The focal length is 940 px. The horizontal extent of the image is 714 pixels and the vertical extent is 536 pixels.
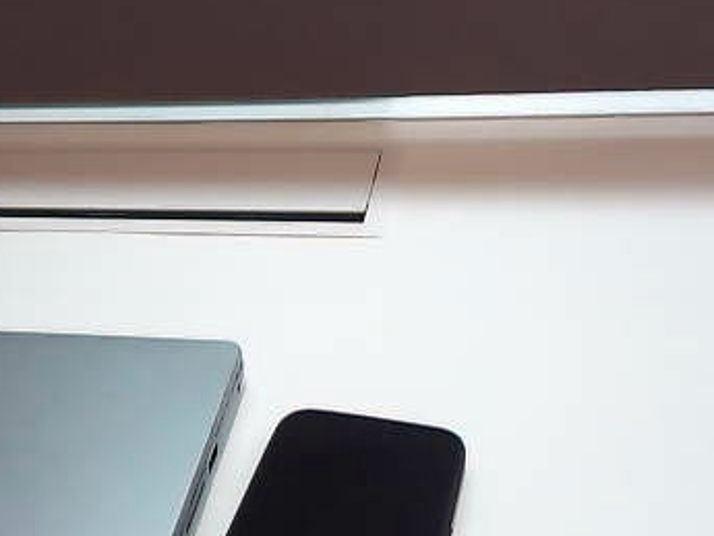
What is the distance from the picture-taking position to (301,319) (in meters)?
0.48

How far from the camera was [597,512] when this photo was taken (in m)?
0.37

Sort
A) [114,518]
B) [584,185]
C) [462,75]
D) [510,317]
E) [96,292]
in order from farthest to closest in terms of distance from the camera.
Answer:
[462,75], [584,185], [96,292], [510,317], [114,518]

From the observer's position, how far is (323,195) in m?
0.59

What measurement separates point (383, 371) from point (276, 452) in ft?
0.25

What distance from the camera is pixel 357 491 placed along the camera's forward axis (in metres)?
0.36

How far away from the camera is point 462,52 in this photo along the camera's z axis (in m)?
0.62

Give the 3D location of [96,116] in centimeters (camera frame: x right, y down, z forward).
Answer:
(-19.9, -11.6, 70.7)

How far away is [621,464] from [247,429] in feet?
0.51

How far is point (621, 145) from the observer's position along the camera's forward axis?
2.007 ft

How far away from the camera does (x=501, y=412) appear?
414 millimetres

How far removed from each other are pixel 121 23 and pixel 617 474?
444 mm

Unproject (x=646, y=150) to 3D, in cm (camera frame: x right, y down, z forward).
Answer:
(17.9, -7.3, 60.4)

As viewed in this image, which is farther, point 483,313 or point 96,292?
point 96,292

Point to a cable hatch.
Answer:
(104, 187)

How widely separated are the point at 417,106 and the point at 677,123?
0.558ft

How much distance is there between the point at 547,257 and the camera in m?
0.51
